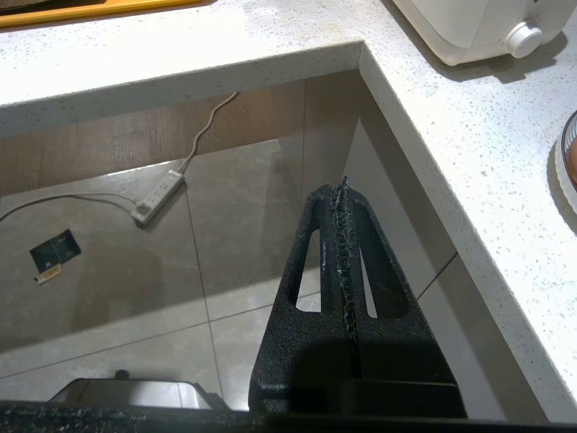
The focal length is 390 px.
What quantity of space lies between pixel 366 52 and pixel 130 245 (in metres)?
1.018

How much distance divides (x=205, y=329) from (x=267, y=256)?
0.913 ft

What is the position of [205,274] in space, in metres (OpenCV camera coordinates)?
(-0.245, 0.173, 1.167)

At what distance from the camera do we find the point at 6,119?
0.375 meters

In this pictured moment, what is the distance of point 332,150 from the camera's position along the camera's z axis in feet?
2.332

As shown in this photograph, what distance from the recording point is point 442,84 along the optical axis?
0.378 meters

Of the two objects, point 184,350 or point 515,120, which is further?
point 184,350

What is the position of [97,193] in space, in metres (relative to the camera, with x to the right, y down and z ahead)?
(-0.633, -0.077, 1.305)

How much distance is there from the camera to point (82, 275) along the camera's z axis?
116.2cm

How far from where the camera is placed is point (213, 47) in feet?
1.328

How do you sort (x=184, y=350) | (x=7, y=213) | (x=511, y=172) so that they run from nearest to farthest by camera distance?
(x=511, y=172) < (x=184, y=350) < (x=7, y=213)

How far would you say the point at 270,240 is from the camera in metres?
1.224

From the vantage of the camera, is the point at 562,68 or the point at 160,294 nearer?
the point at 562,68

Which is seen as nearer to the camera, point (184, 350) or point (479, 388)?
point (479, 388)

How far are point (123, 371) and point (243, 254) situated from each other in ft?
1.475

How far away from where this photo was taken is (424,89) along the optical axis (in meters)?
0.374

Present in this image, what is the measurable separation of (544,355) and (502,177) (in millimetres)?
144

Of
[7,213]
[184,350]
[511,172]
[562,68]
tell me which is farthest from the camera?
[7,213]

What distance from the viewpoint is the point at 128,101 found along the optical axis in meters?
0.396

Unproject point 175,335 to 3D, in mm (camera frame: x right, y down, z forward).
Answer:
(-312, 328, 1078)

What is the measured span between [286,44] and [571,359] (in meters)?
0.371

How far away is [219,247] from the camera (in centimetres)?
121.0

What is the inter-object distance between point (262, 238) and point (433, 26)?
933 millimetres
